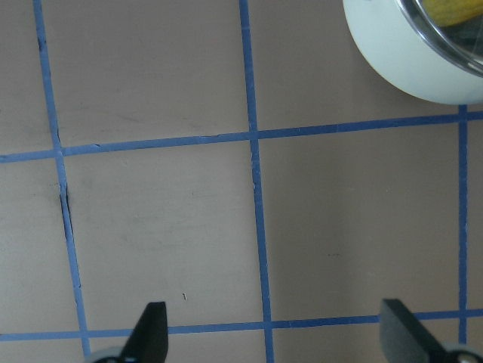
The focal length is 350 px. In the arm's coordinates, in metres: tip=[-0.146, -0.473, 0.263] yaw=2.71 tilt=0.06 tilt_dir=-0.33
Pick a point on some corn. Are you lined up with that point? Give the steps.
Corn: at (447, 13)
Spot straight below the gripper: (266, 206)
Gap right in the image ≈ 0.168 m
Gap up in the image ≈ 0.194 m
Image right, in the arm's axes = (cos(yaw), sin(yaw)) = (cos(2.71), sin(2.71)) = (-0.908, 0.418)
Image up, in the arm's axes = (-sin(yaw), cos(yaw)) = (-0.418, -0.908)
Move = gap right × image right + gap up × image up = 0.168 × (-0.908, 0.418) + 0.194 × (-0.418, -0.908) = (-0.234, -0.106) m
Target = tip + move = (-0.146, -0.473) + (-0.234, -0.106) = (-0.380, -0.579) m
Length of the move = √((-0.234)² + (-0.106)²) = 0.257 m
Lined up (within 0.02 m)? 0.257 ≥ 0.02, so no
